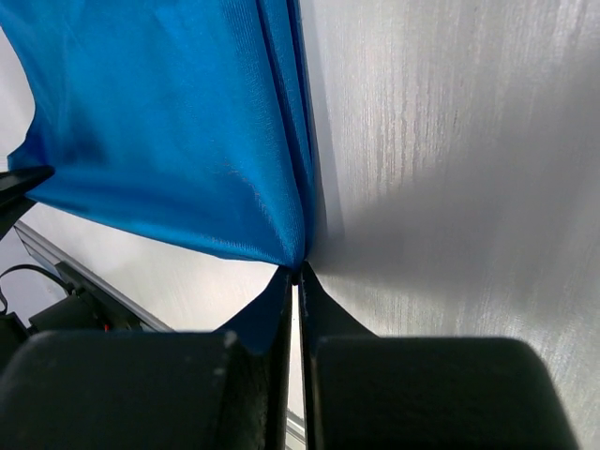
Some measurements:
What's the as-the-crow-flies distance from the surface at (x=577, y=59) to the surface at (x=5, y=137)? roughly 48.0 centimeters
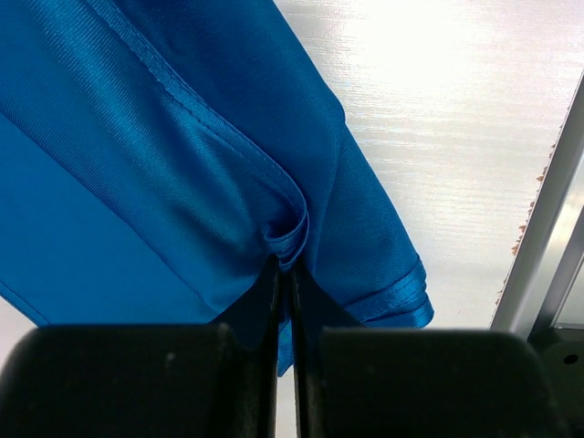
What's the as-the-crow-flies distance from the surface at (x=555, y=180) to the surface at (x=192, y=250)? roughly 14.8 centimeters
